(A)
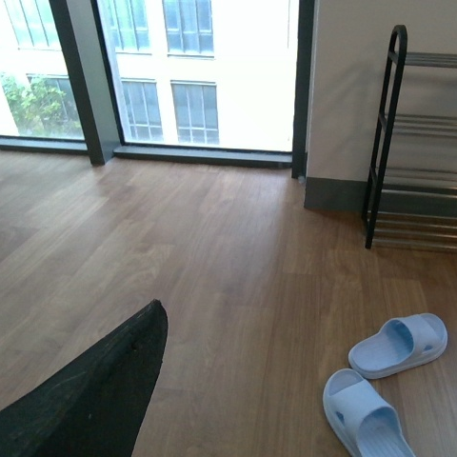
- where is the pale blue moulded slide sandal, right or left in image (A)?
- Right
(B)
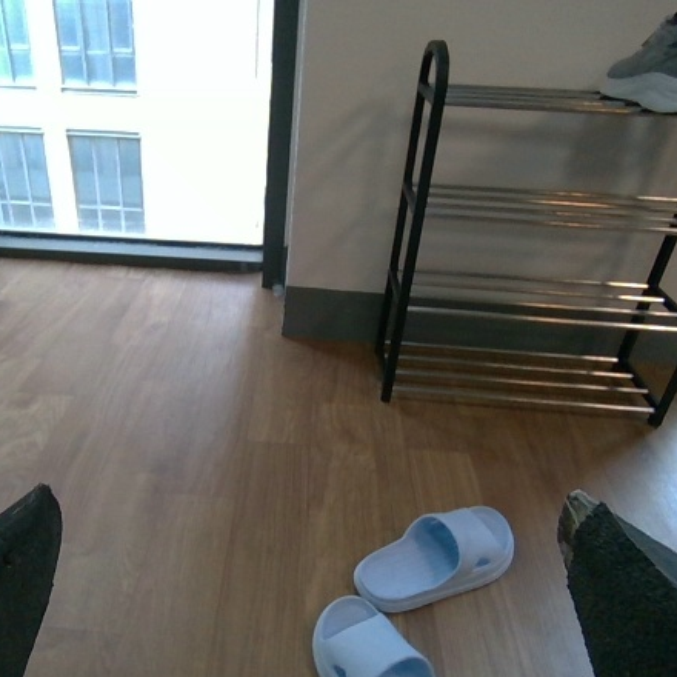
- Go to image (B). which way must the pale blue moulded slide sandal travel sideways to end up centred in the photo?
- Left
